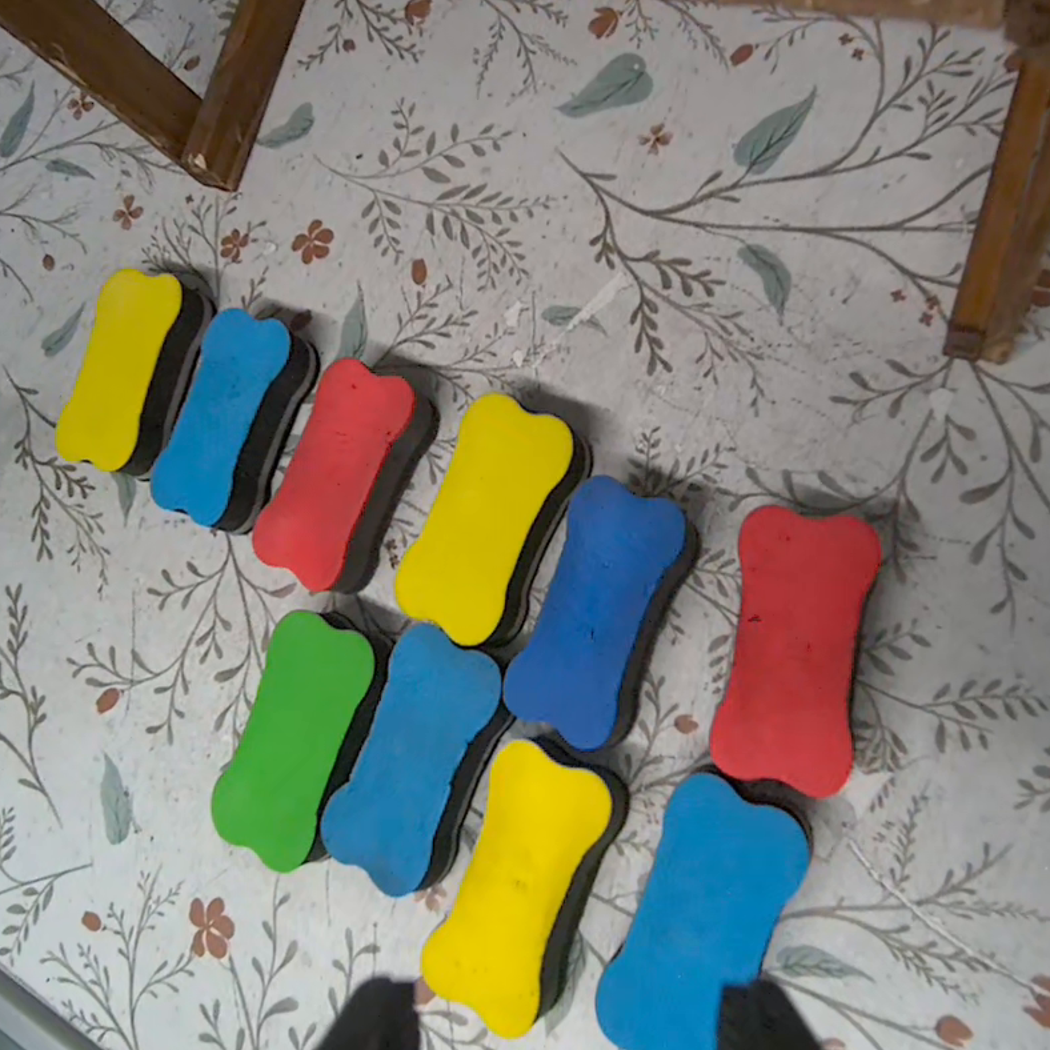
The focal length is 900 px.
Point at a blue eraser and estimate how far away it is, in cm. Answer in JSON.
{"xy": [734, 849], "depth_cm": 24.0}
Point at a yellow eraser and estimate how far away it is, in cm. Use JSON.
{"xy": [495, 960], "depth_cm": 25.2}
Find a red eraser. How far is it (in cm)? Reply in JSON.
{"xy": [805, 566], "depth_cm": 24.7}
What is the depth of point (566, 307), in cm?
30.9
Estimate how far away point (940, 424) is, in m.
0.264
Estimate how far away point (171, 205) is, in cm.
37.2
